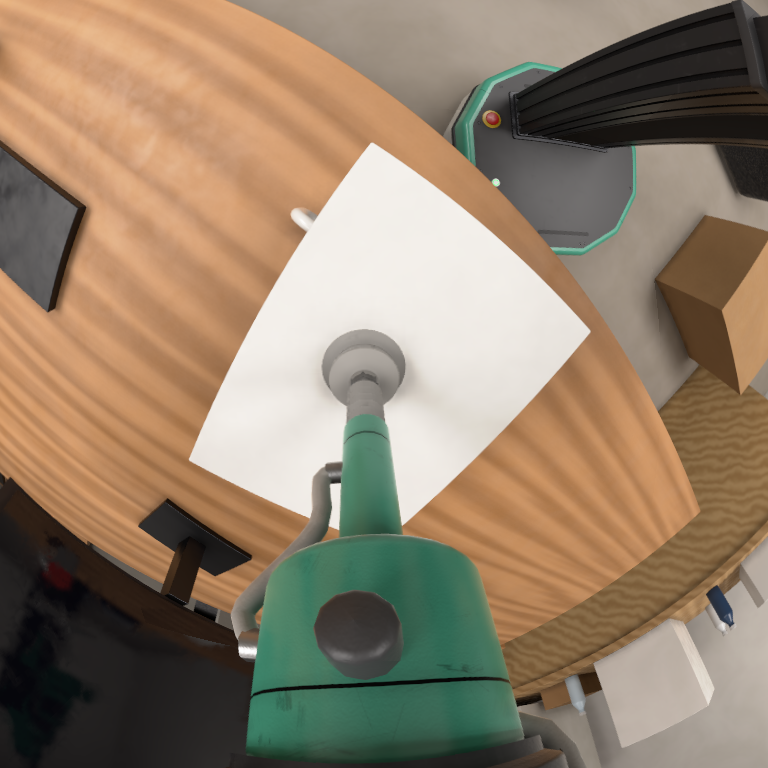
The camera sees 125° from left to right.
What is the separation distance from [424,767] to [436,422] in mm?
187

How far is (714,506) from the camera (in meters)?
0.959

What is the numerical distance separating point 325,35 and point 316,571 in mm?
1256

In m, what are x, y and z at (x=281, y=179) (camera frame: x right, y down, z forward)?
(-0.103, -0.206, 0.305)

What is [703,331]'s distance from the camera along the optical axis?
1.000m

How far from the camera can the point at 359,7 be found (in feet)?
2.067

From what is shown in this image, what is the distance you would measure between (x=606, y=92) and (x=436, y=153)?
36.5 cm

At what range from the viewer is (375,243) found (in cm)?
15.6

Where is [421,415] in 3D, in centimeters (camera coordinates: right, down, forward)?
(2.2, 1.8, 20.4)

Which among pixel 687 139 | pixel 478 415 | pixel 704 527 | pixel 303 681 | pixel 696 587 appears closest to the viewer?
pixel 303 681

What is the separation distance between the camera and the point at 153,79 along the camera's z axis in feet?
0.731

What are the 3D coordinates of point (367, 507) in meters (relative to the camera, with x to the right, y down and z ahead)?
(-0.004, 0.033, 0.091)

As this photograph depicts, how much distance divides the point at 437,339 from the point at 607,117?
603 mm

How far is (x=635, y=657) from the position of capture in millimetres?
861

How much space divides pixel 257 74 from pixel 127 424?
0.495 m

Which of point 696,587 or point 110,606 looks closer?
point 110,606

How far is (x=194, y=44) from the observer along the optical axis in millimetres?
210

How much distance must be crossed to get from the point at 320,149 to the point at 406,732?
1.273 feet

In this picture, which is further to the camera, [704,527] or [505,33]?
[704,527]

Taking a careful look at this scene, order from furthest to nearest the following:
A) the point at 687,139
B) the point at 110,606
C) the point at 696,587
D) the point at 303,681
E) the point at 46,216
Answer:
the point at 696,587 > the point at 687,139 > the point at 110,606 > the point at 46,216 > the point at 303,681

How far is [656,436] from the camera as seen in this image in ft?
1.696

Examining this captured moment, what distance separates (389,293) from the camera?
0.169m

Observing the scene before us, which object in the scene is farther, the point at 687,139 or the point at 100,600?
the point at 687,139
